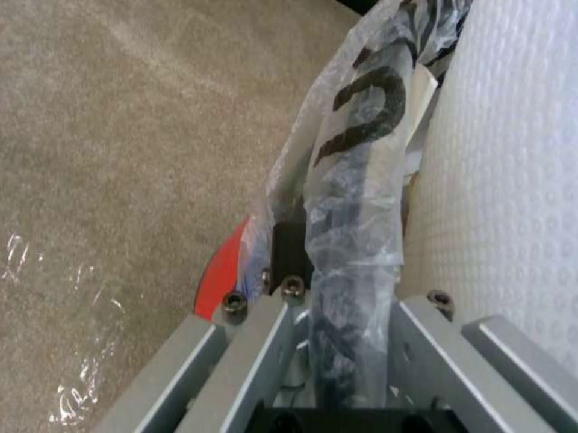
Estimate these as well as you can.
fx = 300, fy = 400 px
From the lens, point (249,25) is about 630 millimeters away.
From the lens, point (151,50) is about 518 millimeters away.
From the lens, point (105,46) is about 489 millimeters away.
